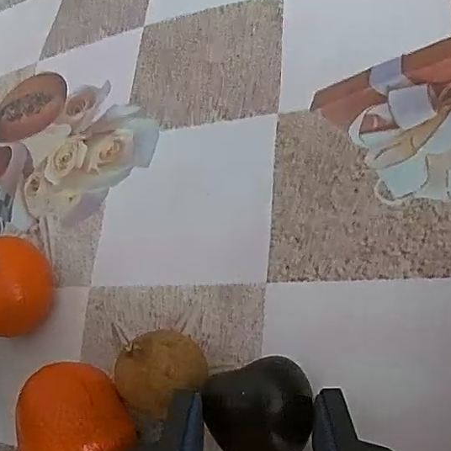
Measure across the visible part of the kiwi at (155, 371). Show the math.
Real span ~ 2.6 cm
Opposite edges: (122, 400), (193, 339)
Span in pixels = sqrt((193 - 122)**2 + (400 - 339)**2) = 94 px
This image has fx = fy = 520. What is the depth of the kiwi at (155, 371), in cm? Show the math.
Depth = focal length * real span / span in pixels = 520 * 2.6 / 94 = 14.4 cm
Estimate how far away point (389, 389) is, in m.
0.133
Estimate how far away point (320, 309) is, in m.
0.147
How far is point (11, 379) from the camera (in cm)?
17.9
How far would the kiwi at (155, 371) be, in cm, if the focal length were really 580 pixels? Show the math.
Depth = focal length * real span / span in pixels = 580 * 2.6 / 94 = 16.0 cm
